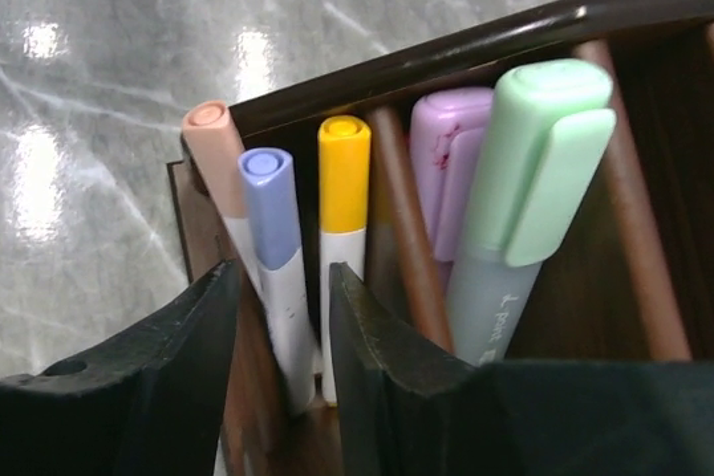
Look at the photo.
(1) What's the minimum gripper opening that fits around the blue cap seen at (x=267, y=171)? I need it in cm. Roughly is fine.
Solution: 1 centimeter
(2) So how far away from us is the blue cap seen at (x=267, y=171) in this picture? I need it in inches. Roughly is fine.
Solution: 5 inches
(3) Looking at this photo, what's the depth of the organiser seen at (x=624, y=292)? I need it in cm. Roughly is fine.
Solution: 11 centimeters
